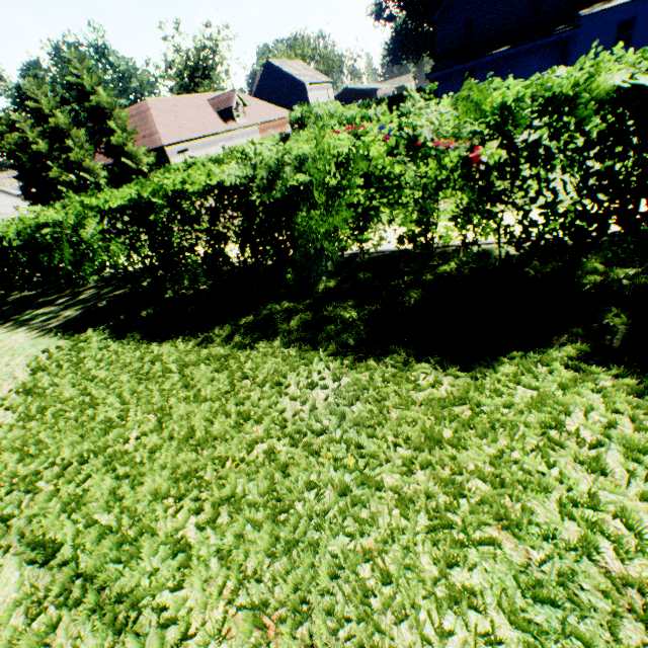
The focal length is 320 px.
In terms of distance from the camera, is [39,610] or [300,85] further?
[300,85]

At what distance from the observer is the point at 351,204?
783cm

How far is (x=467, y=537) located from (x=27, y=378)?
220 inches

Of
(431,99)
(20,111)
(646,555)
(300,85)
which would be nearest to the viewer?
(646,555)

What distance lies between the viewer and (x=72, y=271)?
23.1ft

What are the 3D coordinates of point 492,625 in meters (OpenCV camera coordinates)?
(0.71, 1.26, 1.36)

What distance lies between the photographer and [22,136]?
30.0 m

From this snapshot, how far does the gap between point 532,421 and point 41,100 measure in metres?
39.9

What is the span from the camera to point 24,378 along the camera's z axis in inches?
177

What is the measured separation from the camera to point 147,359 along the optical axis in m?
3.96

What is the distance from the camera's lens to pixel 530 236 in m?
3.13

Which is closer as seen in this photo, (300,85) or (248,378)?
(248,378)

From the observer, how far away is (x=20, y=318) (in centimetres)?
700

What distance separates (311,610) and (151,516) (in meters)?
1.28

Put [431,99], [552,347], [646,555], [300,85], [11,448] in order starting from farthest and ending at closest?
[431,99]
[300,85]
[11,448]
[552,347]
[646,555]

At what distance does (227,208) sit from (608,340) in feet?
14.0

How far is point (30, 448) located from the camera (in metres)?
3.05

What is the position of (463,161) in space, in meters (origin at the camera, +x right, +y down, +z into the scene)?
(1.30, -1.52, 3.03)

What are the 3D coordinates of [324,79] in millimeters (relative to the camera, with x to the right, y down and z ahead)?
(86, -41531, 55031)

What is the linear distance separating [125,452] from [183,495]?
0.88 m

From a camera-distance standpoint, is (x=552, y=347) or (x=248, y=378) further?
(x=248, y=378)

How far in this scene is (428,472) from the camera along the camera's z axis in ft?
6.40

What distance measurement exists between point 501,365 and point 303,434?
5.33 feet
